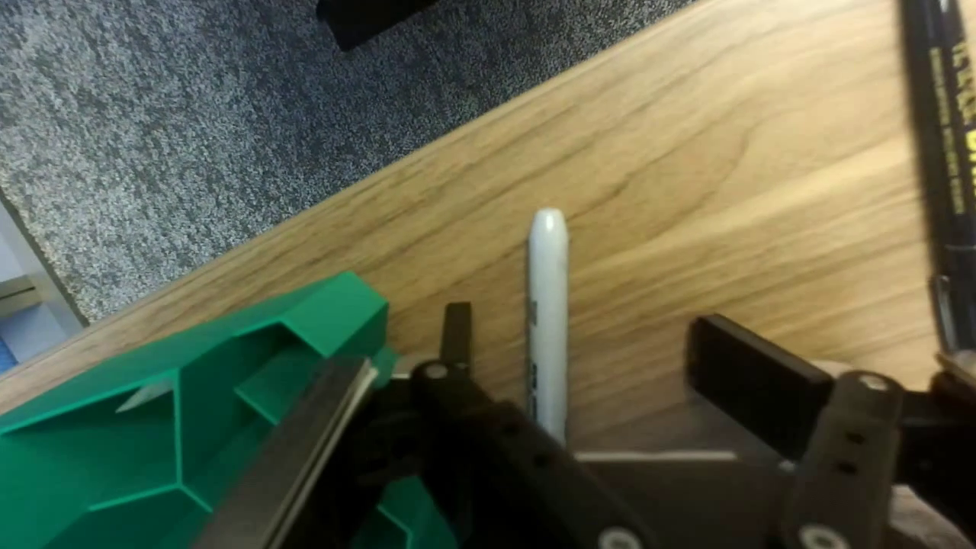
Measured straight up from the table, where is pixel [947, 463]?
Its height is 6.0 centimeters.
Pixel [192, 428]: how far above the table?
Its height is 6.3 centimeters.
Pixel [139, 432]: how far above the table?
Its height is 4.6 centimeters.
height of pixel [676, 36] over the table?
Its height is 0.0 centimeters.
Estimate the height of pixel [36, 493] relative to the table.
It's 6.8 centimeters up.
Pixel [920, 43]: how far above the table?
It's 0.0 centimeters up.
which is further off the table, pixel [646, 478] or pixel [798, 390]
It's pixel [646, 478].
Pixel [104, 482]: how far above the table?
It's 5.7 centimeters up.
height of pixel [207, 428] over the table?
It's 5.8 centimeters up.
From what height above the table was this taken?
The camera is at 16.5 centimeters.
